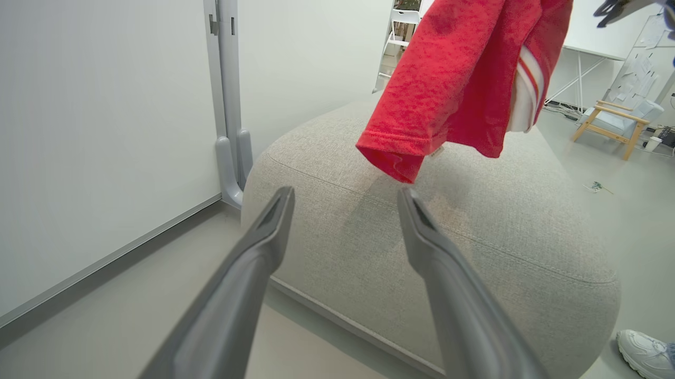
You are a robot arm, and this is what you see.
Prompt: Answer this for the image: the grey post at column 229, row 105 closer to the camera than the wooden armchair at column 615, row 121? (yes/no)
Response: Yes

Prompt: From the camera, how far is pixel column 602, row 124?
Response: Its depth is about 240.3 centimetres.

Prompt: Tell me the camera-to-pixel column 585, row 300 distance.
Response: I'd say 26.9 centimetres.

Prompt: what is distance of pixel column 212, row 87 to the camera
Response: I'd estimate 56.1 centimetres.

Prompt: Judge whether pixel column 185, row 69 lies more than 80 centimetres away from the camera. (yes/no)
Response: No

